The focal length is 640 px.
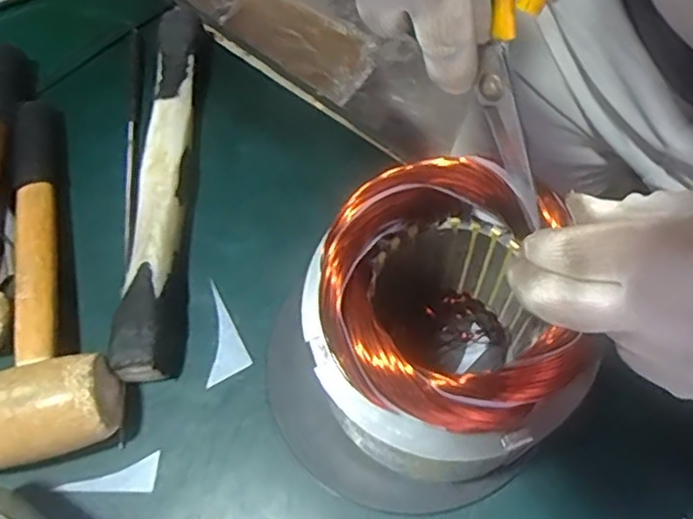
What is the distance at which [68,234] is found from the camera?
20.32 inches

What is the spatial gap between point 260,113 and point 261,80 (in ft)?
0.132

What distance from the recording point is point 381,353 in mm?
287

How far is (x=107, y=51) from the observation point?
1.986 ft

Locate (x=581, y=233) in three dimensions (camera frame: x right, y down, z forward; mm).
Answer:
(96, -11, 253)

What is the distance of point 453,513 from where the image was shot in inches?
16.30

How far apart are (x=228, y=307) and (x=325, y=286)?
20.8 cm

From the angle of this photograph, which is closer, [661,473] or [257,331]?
[661,473]

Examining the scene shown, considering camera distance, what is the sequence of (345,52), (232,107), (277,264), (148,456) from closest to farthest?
1. (148,456)
2. (277,264)
3. (232,107)
4. (345,52)

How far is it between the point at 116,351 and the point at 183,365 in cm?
4.9

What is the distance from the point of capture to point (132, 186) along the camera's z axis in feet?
1.693

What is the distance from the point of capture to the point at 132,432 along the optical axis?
456 millimetres

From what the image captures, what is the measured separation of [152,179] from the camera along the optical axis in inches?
19.81

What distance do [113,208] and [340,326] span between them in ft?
1.026

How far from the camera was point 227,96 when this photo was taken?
57.0cm

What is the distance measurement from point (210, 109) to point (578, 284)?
0.395m

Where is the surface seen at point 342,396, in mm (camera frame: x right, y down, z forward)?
(-1, 65, 314)

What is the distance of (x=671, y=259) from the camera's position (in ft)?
0.744

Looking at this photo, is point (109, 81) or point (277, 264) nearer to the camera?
point (277, 264)

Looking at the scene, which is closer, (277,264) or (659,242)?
(659,242)

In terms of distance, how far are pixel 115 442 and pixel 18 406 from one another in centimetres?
6.9

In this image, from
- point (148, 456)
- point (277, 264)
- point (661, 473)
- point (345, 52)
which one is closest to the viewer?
point (661, 473)

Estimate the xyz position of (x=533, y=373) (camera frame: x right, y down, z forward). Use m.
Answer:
(0.080, 0.049, 0.270)
